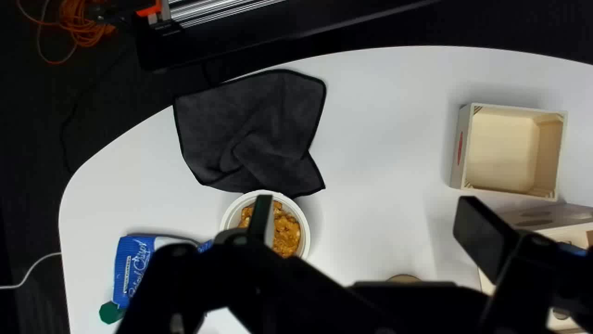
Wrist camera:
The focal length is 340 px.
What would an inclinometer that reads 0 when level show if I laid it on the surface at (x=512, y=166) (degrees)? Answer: 2
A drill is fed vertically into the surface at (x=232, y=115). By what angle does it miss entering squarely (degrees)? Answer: 5
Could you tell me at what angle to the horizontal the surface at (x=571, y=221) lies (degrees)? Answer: 87
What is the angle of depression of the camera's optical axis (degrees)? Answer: 81
